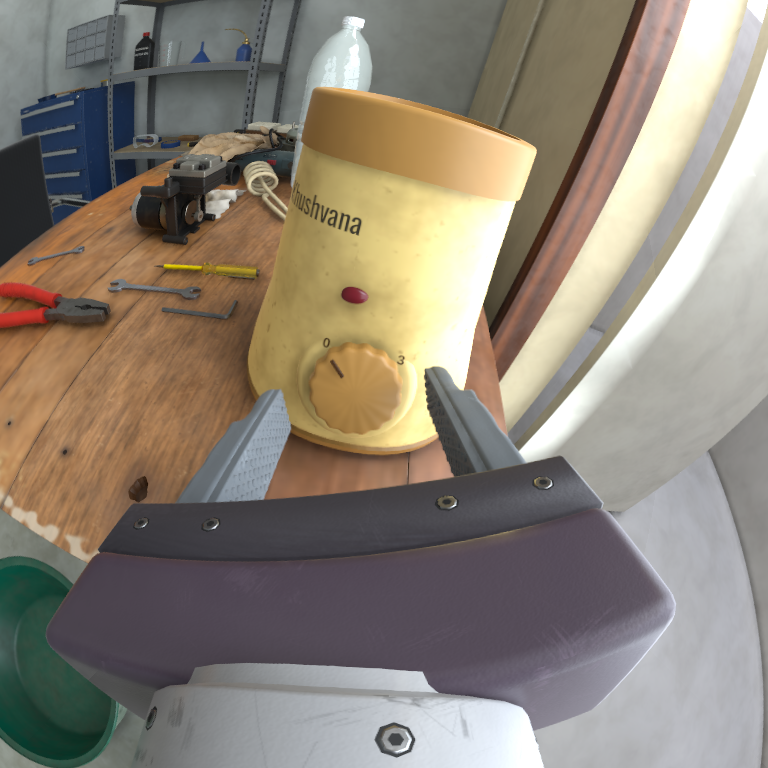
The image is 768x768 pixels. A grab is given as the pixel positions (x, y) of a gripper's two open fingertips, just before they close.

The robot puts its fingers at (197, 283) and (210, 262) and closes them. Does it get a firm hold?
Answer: Yes

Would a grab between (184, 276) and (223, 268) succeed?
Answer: No

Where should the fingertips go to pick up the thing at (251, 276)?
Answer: [[231, 289], [243, 263]]

